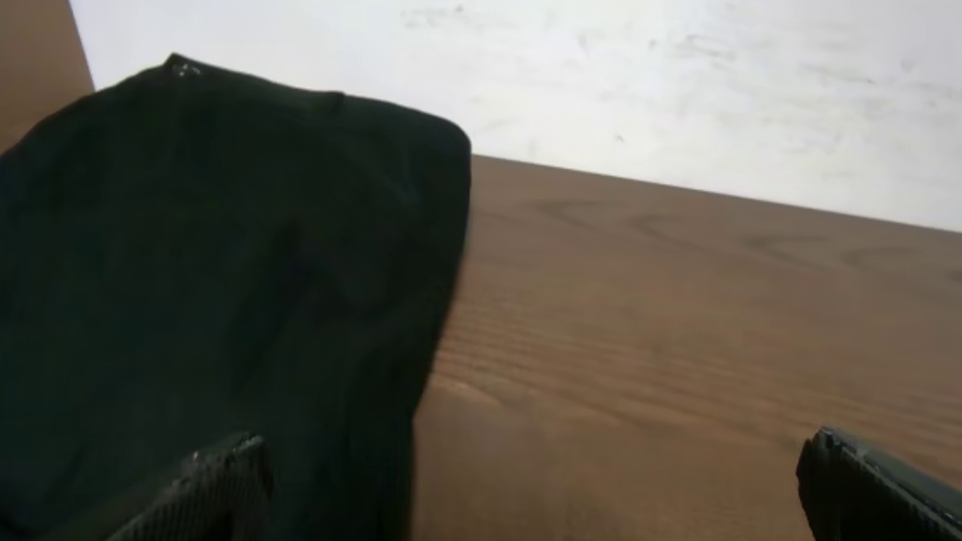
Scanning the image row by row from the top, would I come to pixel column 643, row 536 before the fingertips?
No.

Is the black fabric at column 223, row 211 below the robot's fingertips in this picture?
No.

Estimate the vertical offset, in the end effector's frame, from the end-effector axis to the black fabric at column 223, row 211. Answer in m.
It's 0.038 metres down in the gripper's frame.

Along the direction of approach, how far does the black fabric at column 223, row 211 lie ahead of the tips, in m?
I'd say 0.218 metres.

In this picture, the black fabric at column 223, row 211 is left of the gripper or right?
Left, I think.

